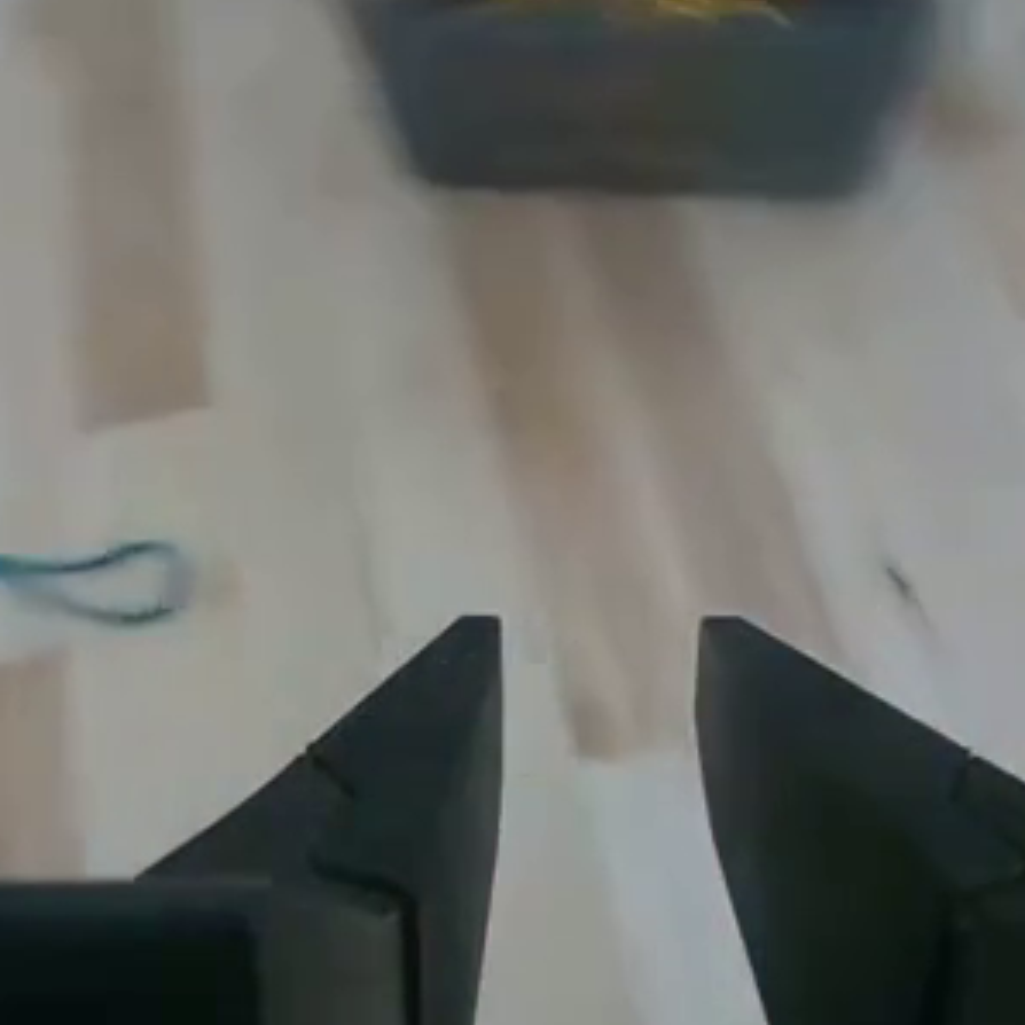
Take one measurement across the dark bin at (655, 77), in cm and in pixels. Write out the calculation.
Actual span ≈ 17.2 cm
Opposite edges: (352, 17), (930, 17)
Apparent span = 930 - 352 = 578 px
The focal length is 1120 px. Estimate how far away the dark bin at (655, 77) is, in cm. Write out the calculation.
Depth = focal length · actual span / apparent span = 1120 · 17.2 / 578 = 33.3 cm
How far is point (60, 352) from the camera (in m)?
0.391
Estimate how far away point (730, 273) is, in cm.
38.2
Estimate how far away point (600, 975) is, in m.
0.278
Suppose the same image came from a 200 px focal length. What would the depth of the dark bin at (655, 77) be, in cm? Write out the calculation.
Depth = focal length · actual span / apparent span = 200 · 17.2 / 578 = 6.0 cm
